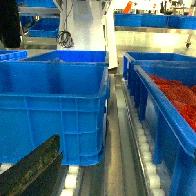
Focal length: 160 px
(1) Find the distance between the blue crate located at column 183, row 122 and the spot at pixel column 63, row 115. I need it in cm. Format: JSON
Solution: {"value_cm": 20.3}
(2) please estimate depth for the spot at pixel column 63, row 115
I need it in cm. Format: JSON
Solution: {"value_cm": 30.8}
(3) Determine whether the spot at pixel column 53, row 93 is positioned farther from the camera than the blue crate located at column 183, row 122. Format: JSON
Solution: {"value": true}
(4) how far past the spot at pixel column 34, row 185 is the spot at pixel column 181, row 91, depth-wise
I need it in cm. Format: JSON
Solution: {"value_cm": 42.8}
(5) What distance separates the spot at pixel column 131, row 136 from the spot at pixel column 53, row 93 in cm? Format: JSON
Solution: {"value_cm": 33.7}
